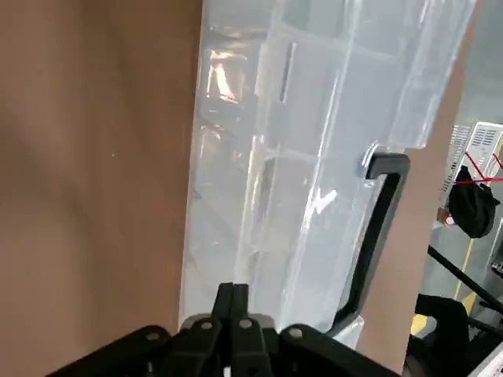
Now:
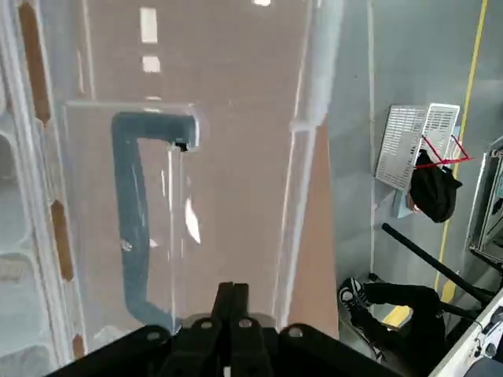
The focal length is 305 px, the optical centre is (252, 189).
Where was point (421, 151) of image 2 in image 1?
[462, 167]
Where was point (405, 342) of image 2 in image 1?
[429, 351]
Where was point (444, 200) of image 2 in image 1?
[483, 217]
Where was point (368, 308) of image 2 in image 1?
hidden
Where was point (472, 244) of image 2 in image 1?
[495, 263]
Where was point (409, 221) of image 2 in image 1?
[435, 234]
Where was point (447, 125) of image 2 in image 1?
[489, 143]
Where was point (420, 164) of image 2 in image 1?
[460, 180]
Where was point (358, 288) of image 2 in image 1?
hidden
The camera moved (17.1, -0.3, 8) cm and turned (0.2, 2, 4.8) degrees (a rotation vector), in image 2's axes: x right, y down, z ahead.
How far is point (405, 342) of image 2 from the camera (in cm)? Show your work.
Same point in image 1: (429, 351)
Lens distortion: small
Corrected for the turn = (429, 351) rotated by (-0.2, -2, -4.8) degrees = (428, 334)
Parallax in x = 428 - 405 = 23 px
Pixels from centre = 428 - 252 = 176 px
Depth = (focal length · move right - pixels from centre · move ahead) / parallax = (305 · 17.1 - 176 · 8) / 23 = (5215.5 - 1408) / 23 = 3807.5 / 23 = 165.5 cm
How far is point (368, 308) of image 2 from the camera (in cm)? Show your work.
Same point in image 1: hidden, so can't triangulate
Estimated depth ≈ 197.4 cm
